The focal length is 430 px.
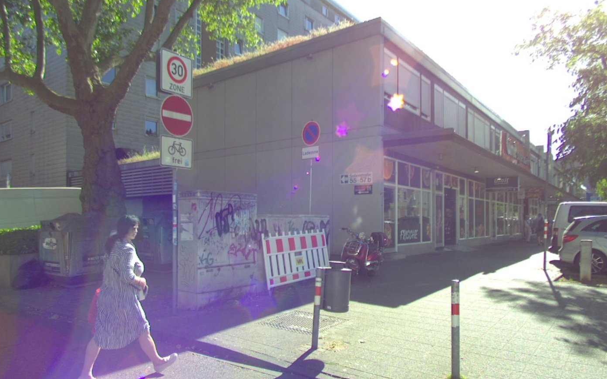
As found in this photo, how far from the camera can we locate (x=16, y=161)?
29.0 metres

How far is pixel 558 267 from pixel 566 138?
3.57 m

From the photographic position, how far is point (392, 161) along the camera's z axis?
14207 mm

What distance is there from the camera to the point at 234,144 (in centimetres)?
1695

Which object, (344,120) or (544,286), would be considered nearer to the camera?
(544,286)

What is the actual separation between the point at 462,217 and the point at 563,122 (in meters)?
11.2

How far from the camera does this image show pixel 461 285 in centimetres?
902

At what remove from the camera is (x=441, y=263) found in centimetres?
1273

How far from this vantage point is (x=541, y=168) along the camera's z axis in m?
38.3

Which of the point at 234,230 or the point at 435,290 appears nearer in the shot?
the point at 234,230

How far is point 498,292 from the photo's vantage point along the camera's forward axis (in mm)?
8238

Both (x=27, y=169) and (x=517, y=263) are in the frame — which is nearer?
(x=517, y=263)

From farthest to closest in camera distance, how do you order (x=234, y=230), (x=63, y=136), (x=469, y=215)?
(x=63, y=136) > (x=469, y=215) > (x=234, y=230)

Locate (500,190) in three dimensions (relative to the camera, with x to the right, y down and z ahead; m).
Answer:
(9.69, 0.10, 22.45)

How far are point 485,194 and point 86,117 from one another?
764 inches

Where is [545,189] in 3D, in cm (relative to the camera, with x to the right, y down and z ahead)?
(1493, 5, 2840)

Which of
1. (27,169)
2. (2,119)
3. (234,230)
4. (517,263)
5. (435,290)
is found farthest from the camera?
(2,119)

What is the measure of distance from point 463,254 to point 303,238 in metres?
9.40

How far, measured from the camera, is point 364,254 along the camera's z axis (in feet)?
29.7

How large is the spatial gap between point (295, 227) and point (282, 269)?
98 cm

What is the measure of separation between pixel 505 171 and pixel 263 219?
15.8 meters

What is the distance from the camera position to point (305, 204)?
1484cm

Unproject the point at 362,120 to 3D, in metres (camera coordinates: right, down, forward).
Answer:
(1.81, -2.05, 13.79)
